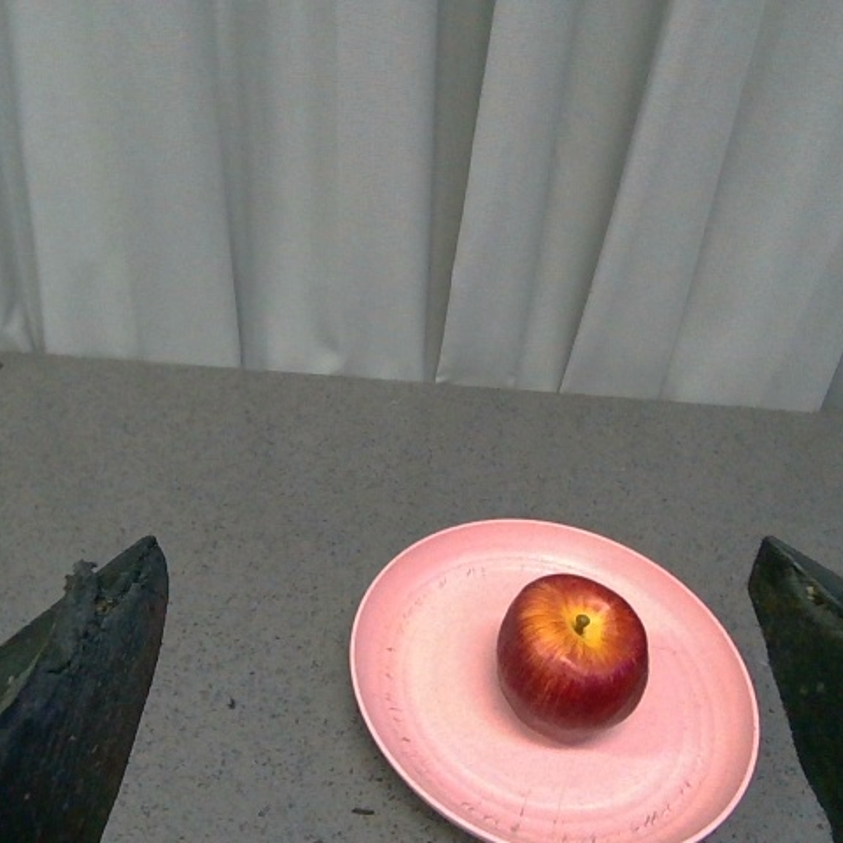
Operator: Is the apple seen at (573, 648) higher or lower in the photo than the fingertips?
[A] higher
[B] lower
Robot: [B] lower
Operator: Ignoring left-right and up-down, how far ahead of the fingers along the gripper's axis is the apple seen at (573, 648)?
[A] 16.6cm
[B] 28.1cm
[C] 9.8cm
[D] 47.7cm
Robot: [A] 16.6cm
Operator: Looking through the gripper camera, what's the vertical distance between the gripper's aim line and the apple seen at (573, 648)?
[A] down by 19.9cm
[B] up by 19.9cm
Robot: [A] down by 19.9cm
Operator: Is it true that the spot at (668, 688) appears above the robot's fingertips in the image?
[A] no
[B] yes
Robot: [A] no
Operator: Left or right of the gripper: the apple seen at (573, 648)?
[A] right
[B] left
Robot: [A] right
